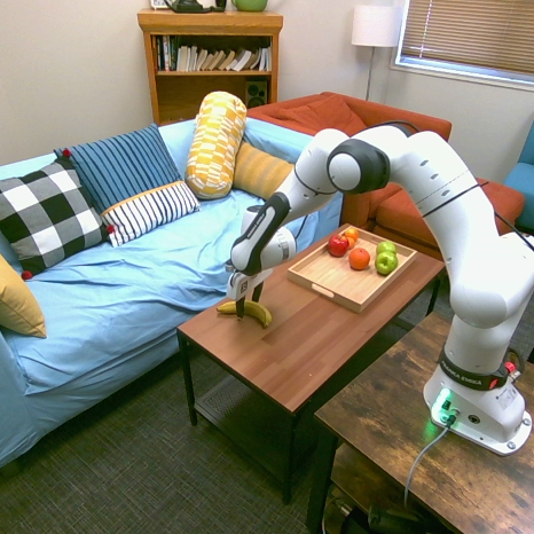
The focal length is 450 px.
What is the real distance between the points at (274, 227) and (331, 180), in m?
0.170
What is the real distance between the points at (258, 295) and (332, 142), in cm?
60.3
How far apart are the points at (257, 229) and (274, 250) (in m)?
0.091
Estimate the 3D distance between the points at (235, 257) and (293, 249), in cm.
15.8
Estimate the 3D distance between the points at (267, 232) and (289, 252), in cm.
14.1
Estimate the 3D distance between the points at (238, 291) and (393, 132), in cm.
59.9
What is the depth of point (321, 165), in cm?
93.6
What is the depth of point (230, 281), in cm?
123.2
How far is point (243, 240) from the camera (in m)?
1.107
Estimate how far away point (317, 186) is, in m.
0.966
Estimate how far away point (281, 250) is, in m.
1.147
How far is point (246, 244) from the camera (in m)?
1.098
